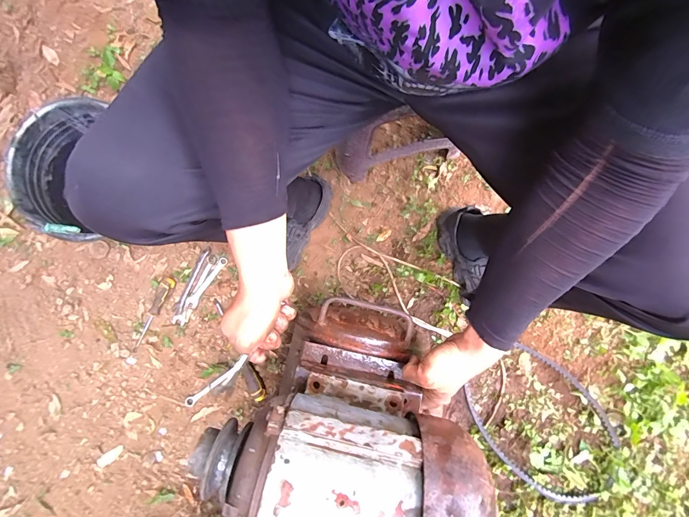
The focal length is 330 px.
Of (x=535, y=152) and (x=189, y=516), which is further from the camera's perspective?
(x=189, y=516)

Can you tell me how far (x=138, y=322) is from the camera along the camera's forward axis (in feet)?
2.544

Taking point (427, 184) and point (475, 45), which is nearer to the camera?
point (475, 45)

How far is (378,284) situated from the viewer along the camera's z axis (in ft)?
2.552

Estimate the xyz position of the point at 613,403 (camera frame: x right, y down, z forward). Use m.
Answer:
(0.584, 0.315, 0.716)

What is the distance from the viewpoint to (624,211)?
27.5cm

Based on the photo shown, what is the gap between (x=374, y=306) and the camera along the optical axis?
0.472 m

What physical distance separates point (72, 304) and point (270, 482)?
769mm

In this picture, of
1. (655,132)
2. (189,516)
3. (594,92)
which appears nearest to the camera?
(655,132)

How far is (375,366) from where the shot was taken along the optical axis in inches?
18.50

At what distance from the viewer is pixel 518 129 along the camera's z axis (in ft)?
1.216

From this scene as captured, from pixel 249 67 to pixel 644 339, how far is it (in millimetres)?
912

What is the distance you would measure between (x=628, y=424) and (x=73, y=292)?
4.181 feet

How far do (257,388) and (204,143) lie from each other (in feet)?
1.920

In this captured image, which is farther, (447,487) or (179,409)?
(179,409)

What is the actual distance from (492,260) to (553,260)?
0.062 m

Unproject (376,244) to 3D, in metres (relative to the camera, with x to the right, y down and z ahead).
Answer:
(0.077, -0.033, 0.794)

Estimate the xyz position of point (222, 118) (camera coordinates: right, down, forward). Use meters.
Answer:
(-0.111, -0.127, 0.300)

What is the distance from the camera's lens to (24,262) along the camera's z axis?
78.5 centimetres

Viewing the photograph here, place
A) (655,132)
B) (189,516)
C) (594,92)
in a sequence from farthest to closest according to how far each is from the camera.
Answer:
(189,516) > (594,92) > (655,132)

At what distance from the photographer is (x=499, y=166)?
0.409m

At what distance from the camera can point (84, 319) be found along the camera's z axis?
30.31 inches

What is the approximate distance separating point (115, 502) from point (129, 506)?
33 mm
